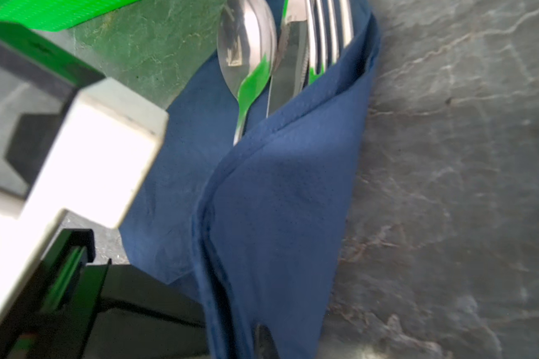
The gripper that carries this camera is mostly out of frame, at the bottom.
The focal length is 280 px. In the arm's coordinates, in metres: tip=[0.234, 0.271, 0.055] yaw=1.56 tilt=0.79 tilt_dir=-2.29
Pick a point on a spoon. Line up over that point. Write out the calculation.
Spoon: at (247, 29)
Going straight down, the gripper lands at: (301, 301)
Offset right in the image ≈ -0.016 m
Offset up in the image ≈ 0.114 m
Image right, in the arm's axes = (cos(yaw), sin(yaw)) = (cos(1.56), sin(1.56)) = (0.011, 1.000)
Image up, in the arm's axes = (-sin(yaw), cos(yaw)) = (-1.000, 0.011)
Move = offset right * image right + offset up * image up = -0.016 * (0.011, 1.000) + 0.114 * (-1.000, 0.011) = (-0.114, -0.015) m
Target = tip + move = (0.234, 0.271) + (-0.114, -0.015) = (0.120, 0.256) m
Distance to move = sqrt((-0.114)^2 + (-0.015)^2) = 0.115 m
Lined up before moving (within 0.02 m)? 0.115 >= 0.02, so no
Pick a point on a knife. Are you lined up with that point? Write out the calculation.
Knife: at (292, 55)
Going straight down, the gripper lands at: (301, 301)
Offset right in the image ≈ 0.000 m
Offset up in the image ≈ 0.103 m
Image right, in the arm's axes = (cos(yaw), sin(yaw)) = (cos(1.56), sin(1.56)) = (0.011, 1.000)
Image up, in the arm's axes = (-sin(yaw), cos(yaw)) = (-1.000, 0.011)
Move = offset right * image right + offset up * image up = 0.000 * (0.011, 1.000) + 0.103 * (-1.000, 0.011) = (-0.103, 0.001) m
Target = tip + move = (0.234, 0.271) + (-0.103, 0.001) = (0.131, 0.272) m
Distance to move = sqrt((-0.103)^2 + 0.001^2) = 0.103 m
Lined up (within 0.02 m)? 0.103 >= 0.02, so no
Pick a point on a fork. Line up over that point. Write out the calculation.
Fork: at (329, 3)
Going straight down, the gripper lands at: (301, 301)
Offset right in the image ≈ 0.016 m
Offset up in the image ≈ 0.119 m
Image right, in the arm's axes = (cos(yaw), sin(yaw)) = (cos(1.56), sin(1.56)) = (0.011, 1.000)
Image up, in the arm's axes = (-sin(yaw), cos(yaw)) = (-1.000, 0.011)
Move = offset right * image right + offset up * image up = 0.016 * (0.011, 1.000) + 0.119 * (-1.000, 0.011) = (-0.119, 0.017) m
Target = tip + move = (0.234, 0.271) + (-0.119, 0.017) = (0.115, 0.288) m
Distance to move = sqrt((-0.119)^2 + 0.017^2) = 0.120 m
Lined up before moving (within 0.02 m)? 0.120 >= 0.02, so no
